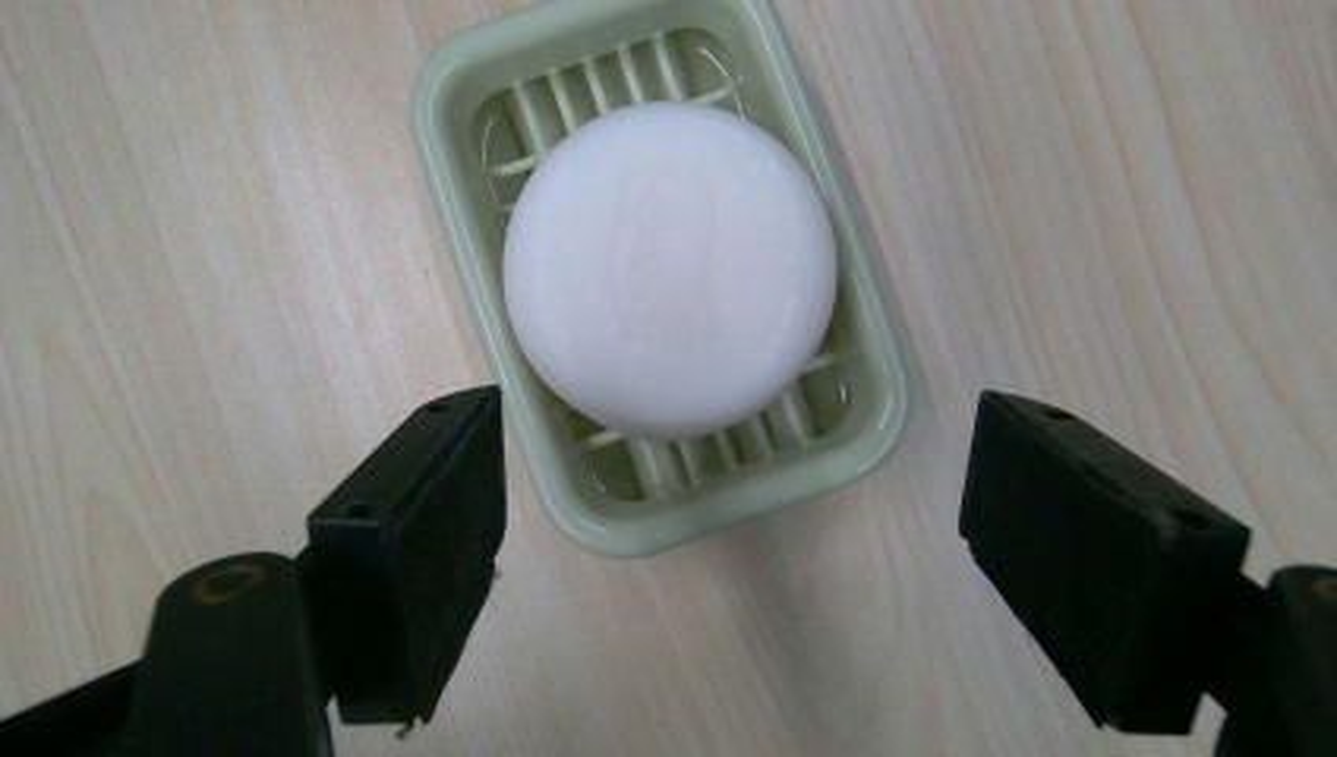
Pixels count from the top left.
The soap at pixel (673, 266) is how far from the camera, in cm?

Looks like 12.7 centimetres.

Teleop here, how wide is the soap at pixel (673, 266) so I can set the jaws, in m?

0.063 metres wide.

